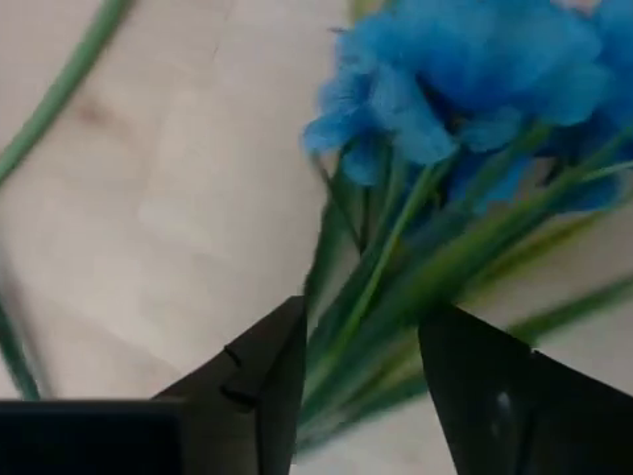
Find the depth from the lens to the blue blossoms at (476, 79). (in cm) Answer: 8.2
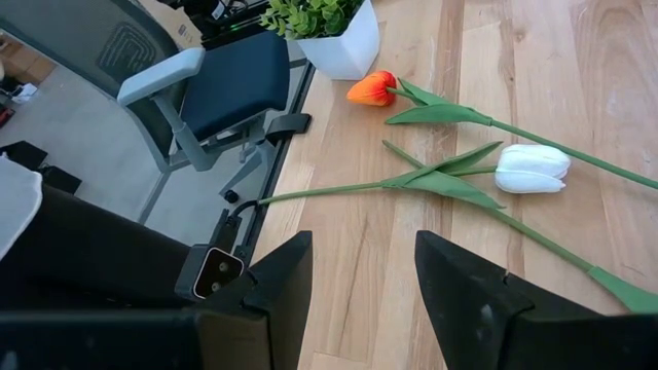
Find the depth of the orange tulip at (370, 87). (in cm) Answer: 33.2
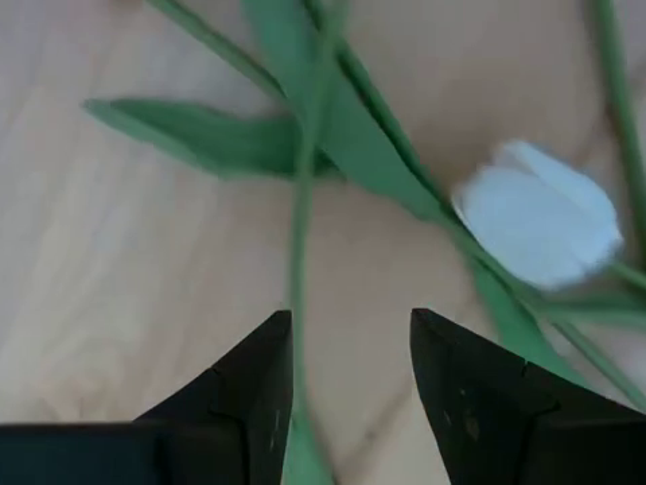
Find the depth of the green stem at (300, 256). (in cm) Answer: 14.9
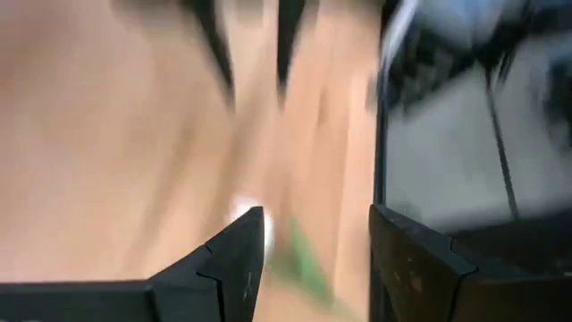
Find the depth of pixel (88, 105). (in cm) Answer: 29.5
